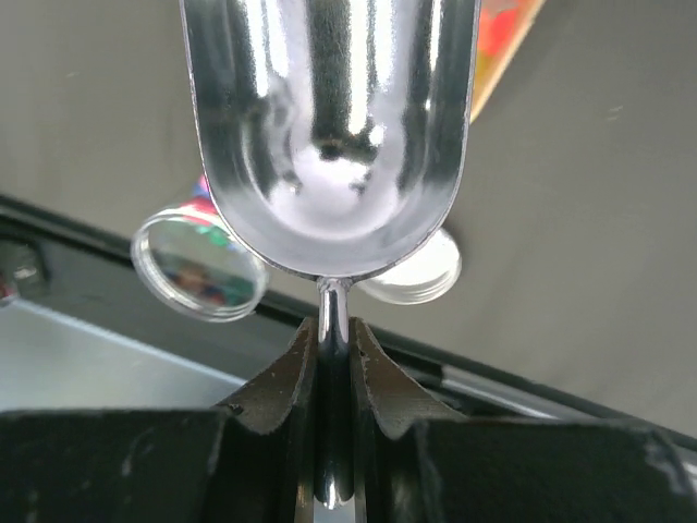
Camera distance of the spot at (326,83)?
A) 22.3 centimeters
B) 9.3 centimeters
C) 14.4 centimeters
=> B) 9.3 centimeters
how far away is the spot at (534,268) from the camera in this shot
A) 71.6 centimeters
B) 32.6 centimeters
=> B) 32.6 centimeters
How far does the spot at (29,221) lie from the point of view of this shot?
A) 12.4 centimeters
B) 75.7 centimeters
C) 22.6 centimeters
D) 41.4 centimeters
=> D) 41.4 centimeters
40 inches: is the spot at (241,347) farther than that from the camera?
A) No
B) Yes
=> A) No
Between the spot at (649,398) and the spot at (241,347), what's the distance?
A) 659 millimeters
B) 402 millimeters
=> B) 402 millimeters
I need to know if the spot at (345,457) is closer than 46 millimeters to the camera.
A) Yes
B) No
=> B) No
